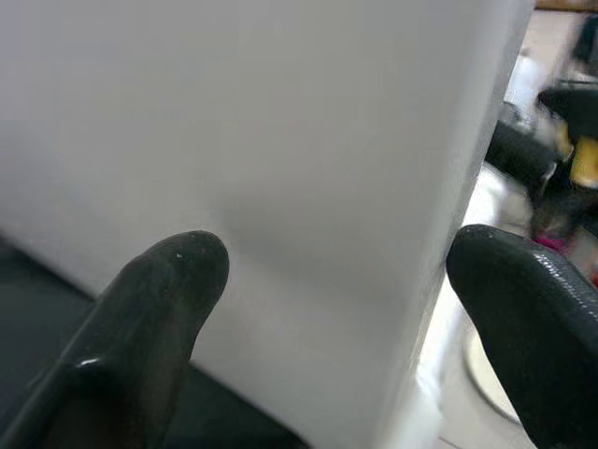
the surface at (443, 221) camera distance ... 0.087 metres.
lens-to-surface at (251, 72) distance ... 0.084 metres.
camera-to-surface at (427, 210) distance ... 0.085 metres.
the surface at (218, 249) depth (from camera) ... 0.092 metres.
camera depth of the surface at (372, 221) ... 0.091 metres.
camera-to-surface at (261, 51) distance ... 0.081 metres.
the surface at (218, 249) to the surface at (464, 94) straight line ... 0.062 metres.
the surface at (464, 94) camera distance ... 0.069 metres.
